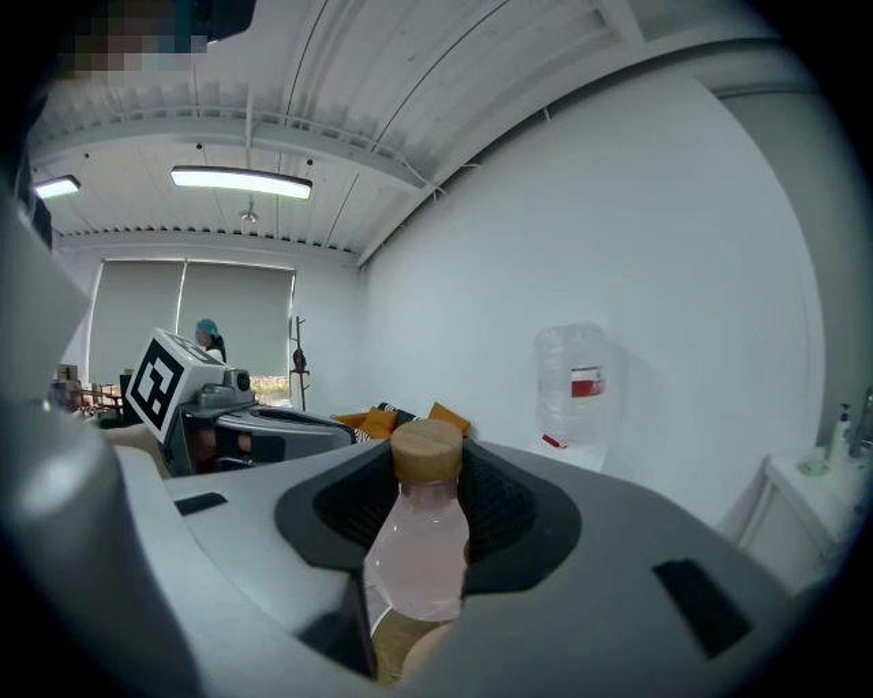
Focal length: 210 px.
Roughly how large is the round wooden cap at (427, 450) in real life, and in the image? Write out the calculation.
True size ≈ 2.5 cm
Edges: (424, 420), (431, 483)
Size in pixels = √((431 - 424)² + (483 - 420)²) = 63 px
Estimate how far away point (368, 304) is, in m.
2.959
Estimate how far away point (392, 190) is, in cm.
182.9
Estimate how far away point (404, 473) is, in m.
0.072
